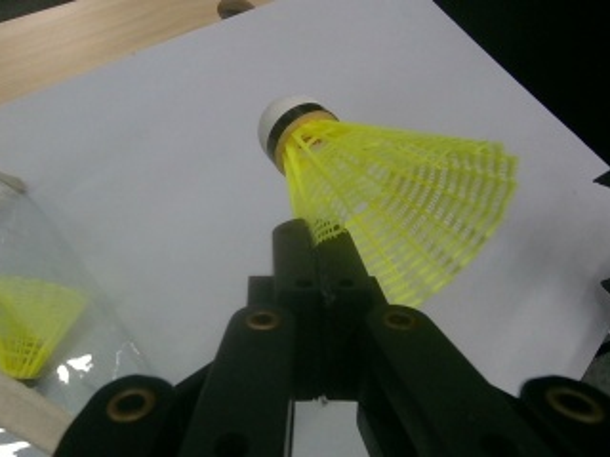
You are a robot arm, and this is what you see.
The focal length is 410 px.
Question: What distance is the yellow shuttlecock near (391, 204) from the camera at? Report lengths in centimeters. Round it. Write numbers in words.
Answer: eleven centimetres

